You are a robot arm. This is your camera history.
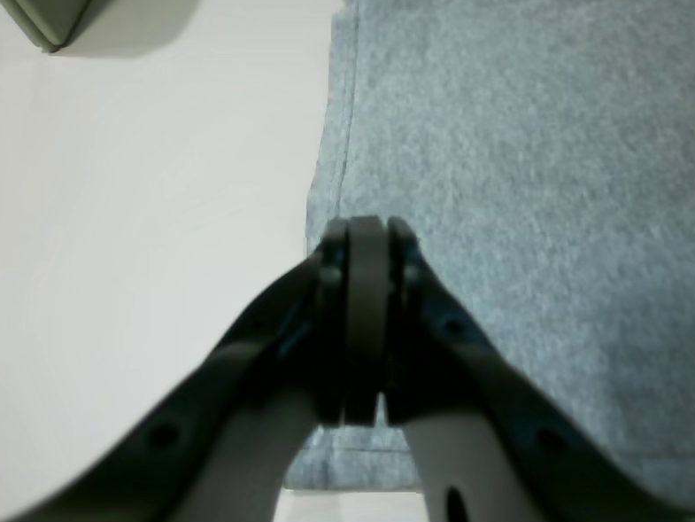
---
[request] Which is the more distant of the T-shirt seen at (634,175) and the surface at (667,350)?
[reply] T-shirt seen at (634,175)
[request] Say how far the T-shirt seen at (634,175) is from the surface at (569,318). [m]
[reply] 0.087
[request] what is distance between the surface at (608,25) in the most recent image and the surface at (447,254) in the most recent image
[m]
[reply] 0.189
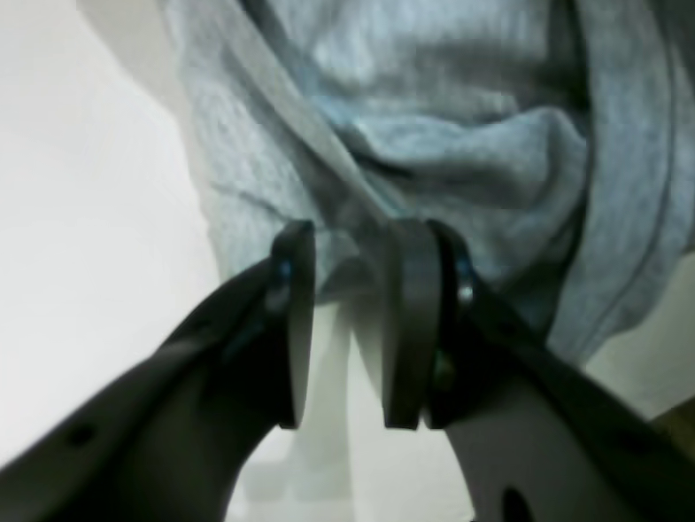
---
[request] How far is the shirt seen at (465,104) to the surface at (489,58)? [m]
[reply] 0.014
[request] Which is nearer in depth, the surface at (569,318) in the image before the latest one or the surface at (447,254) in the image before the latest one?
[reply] surface at (569,318) in the image before the latest one
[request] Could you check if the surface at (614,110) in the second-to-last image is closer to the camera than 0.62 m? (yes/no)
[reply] Yes
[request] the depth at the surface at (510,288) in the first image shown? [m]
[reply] 0.216
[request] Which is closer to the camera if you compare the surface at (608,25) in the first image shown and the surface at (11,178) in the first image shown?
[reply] surface at (608,25) in the first image shown
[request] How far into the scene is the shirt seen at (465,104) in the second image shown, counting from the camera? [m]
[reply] 0.143
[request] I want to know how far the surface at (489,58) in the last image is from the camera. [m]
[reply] 0.140
